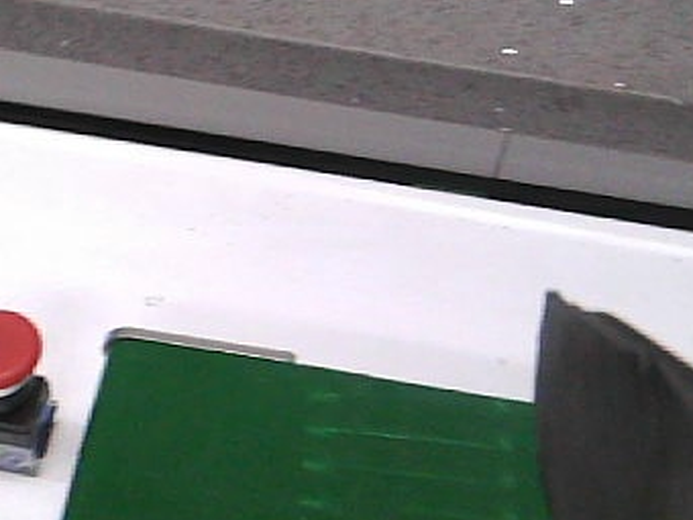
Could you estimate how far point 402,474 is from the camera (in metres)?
0.400

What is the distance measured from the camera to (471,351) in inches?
20.88

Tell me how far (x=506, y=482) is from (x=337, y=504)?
0.220 ft

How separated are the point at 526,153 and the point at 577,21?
3.17 inches

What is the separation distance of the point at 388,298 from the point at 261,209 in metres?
0.091

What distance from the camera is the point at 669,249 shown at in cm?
60.0

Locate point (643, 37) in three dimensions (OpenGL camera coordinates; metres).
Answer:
(0.167, 0.126, -0.572)

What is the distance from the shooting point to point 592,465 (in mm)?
112

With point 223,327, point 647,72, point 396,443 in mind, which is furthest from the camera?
point 647,72

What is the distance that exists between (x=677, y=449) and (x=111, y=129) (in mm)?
545

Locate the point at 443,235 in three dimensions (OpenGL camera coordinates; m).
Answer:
(0.055, 0.014, -0.581)

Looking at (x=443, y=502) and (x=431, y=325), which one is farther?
(x=431, y=325)

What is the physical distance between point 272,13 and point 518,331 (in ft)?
0.710

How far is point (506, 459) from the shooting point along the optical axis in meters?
0.411

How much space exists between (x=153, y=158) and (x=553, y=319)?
19.34 inches

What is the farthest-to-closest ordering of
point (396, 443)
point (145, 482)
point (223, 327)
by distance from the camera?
point (223, 327)
point (396, 443)
point (145, 482)

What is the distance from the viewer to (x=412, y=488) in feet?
1.303

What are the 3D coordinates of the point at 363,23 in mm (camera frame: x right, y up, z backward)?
(10, 131, -547)

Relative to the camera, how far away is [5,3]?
1.729 feet

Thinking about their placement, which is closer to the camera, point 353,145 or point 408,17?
point 408,17

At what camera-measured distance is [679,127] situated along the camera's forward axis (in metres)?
0.553

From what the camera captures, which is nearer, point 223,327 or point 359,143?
point 223,327

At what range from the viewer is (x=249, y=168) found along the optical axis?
59.5cm
